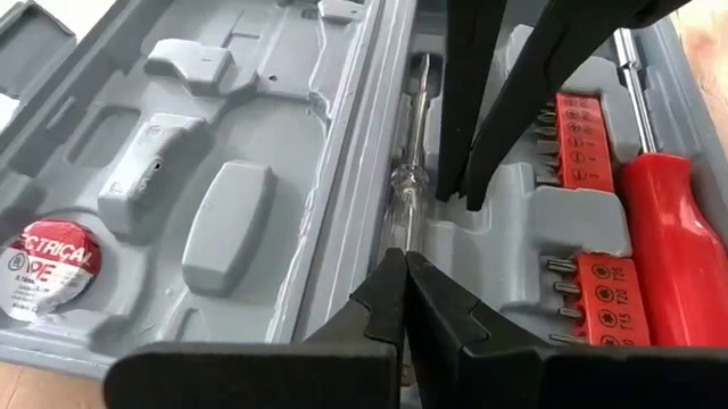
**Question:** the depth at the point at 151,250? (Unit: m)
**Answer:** 0.126 m.

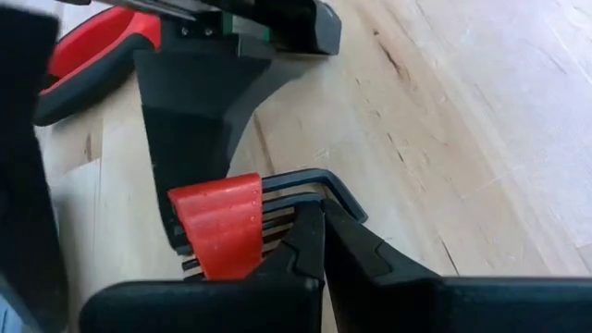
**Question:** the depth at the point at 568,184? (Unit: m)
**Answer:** 0.114 m.

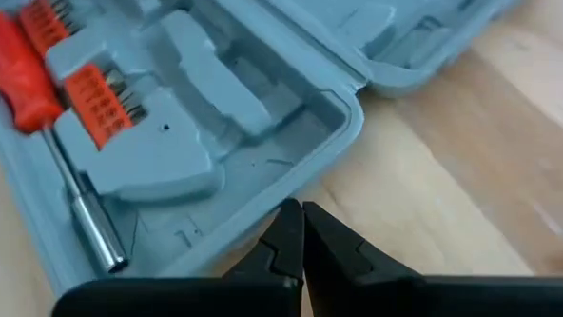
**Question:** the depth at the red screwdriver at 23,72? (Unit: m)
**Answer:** 0.154 m.

